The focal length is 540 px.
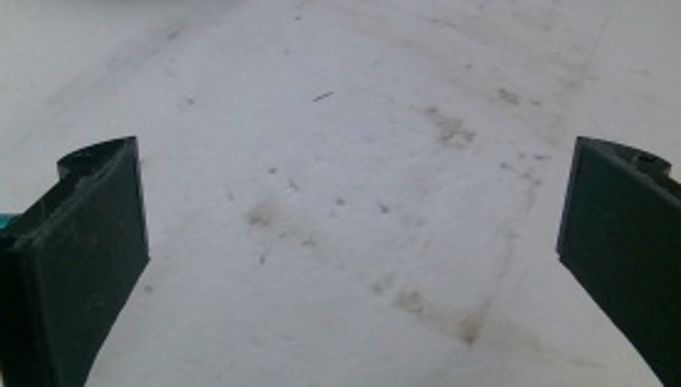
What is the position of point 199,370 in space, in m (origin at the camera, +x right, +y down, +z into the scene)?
(-0.037, 0.046, 0.139)

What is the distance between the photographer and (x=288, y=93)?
205 mm

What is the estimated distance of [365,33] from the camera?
230 millimetres

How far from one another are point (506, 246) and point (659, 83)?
11.2 centimetres

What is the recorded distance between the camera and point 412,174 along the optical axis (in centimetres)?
18.4

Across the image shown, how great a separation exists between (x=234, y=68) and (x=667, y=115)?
16.8cm

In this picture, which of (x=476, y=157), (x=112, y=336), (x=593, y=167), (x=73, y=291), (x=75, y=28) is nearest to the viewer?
(x=73, y=291)

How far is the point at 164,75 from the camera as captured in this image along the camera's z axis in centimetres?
20.6

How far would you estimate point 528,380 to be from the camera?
0.145 metres

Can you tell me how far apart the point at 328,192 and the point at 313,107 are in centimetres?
4.0

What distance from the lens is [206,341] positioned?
0.473 feet

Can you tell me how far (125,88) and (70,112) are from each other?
22mm

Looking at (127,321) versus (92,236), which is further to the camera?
(127,321)

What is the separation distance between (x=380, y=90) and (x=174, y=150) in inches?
3.20

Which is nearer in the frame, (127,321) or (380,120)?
(127,321)

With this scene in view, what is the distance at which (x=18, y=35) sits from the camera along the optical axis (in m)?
0.216

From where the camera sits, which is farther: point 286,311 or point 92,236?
point 286,311

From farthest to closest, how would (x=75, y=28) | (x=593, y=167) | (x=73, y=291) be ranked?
(x=75, y=28) → (x=593, y=167) → (x=73, y=291)

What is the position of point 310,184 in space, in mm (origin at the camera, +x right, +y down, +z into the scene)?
(-10, -3, 178)

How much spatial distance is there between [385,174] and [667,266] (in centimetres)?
10.7

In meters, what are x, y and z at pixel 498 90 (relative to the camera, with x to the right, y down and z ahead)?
(0.062, -0.041, 0.213)

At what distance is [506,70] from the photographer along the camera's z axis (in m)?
0.221

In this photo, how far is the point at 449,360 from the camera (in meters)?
0.147
